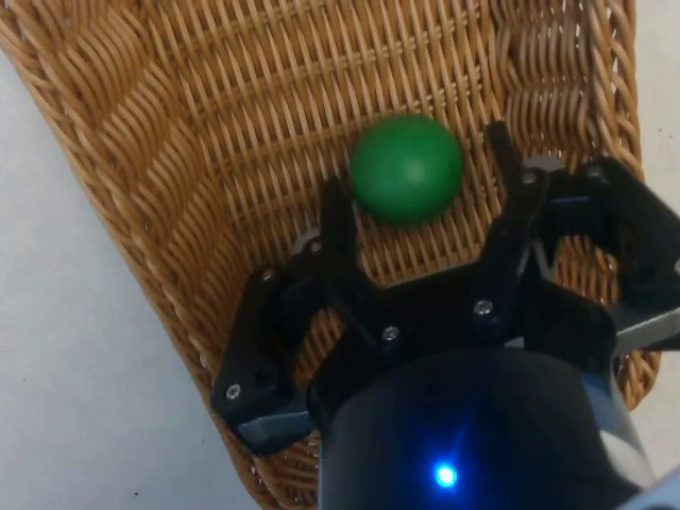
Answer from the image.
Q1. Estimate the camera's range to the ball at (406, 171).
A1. Depth: 9.5 inches.

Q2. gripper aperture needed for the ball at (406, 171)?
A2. It's about 1.7 inches across.

